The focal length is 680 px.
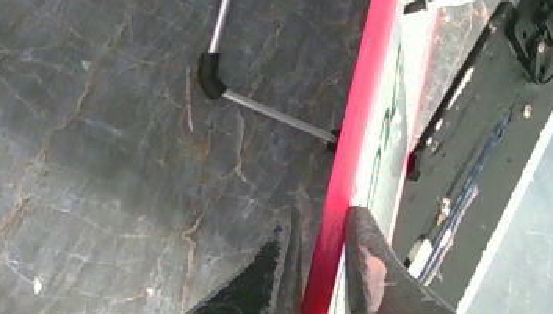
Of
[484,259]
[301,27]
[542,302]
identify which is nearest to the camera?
[301,27]

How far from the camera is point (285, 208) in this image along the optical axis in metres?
0.415

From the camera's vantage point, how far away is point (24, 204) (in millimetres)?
320

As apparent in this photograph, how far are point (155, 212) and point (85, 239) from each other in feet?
0.128

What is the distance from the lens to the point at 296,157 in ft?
1.371

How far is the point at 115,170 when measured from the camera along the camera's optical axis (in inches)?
13.62

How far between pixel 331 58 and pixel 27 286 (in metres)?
0.221

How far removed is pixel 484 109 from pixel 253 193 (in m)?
0.234

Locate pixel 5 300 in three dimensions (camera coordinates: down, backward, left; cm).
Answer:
(6.4, -31.8, 12.1)

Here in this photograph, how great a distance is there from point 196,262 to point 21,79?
13.4cm

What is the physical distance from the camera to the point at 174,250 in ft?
1.214

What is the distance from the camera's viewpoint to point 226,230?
0.389m

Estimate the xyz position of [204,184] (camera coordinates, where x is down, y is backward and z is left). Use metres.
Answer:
(0.015, -0.378, 0.039)

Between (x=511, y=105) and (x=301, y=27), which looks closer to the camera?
(x=301, y=27)

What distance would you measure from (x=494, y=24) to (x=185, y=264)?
326 mm

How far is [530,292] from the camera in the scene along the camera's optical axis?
1.939ft

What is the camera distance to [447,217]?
1.675ft

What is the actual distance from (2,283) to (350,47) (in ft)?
0.811

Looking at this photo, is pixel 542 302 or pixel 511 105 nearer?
pixel 511 105

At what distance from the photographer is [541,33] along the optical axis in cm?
56.7

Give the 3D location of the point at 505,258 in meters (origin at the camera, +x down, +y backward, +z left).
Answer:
(0.086, -0.564, -0.195)

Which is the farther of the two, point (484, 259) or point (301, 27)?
point (484, 259)

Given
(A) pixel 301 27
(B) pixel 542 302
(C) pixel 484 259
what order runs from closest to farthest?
(A) pixel 301 27
(C) pixel 484 259
(B) pixel 542 302
